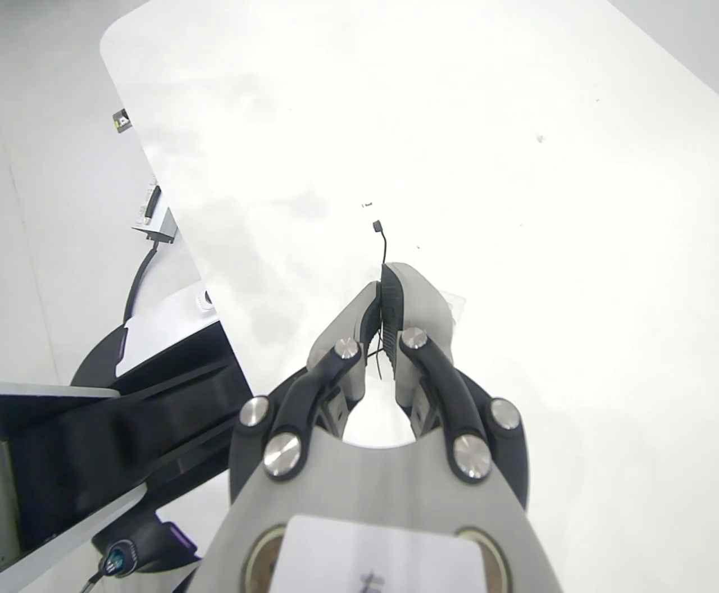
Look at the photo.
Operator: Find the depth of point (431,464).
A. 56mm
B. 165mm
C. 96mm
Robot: A
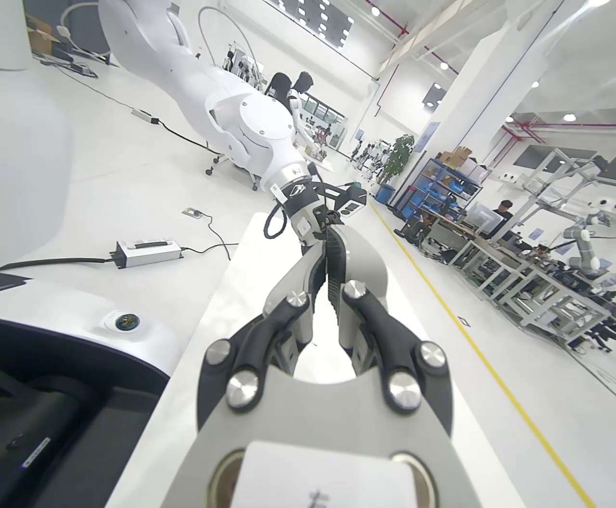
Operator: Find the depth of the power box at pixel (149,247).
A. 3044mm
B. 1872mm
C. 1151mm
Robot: C
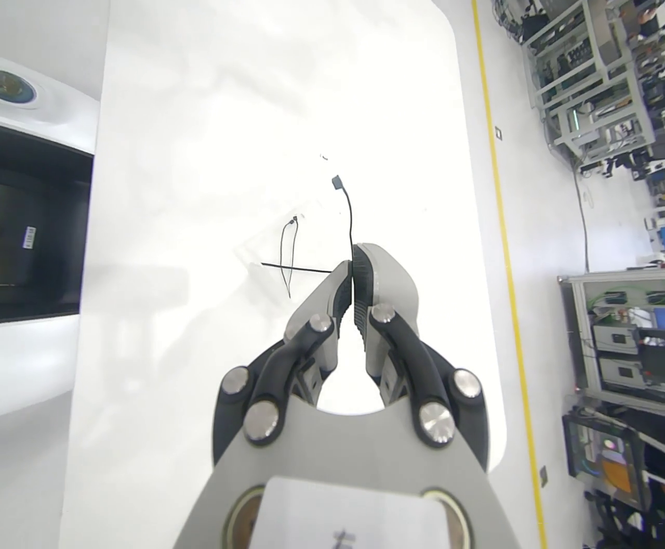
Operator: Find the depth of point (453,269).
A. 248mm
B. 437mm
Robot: B
